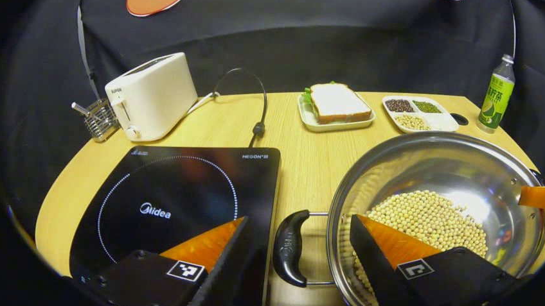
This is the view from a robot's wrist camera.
The plate seen at (338, 127) lies at roughly 35 cm from the camera.
The camera's distance to the white toaster seen at (151, 95) is greater than its distance to the black induction cooktop seen at (177, 201) by 13 cm.
The steel pot seen at (472, 169) appears at a camera distance of 17 cm.
The depth of pixel (324, 119) is 35 cm.
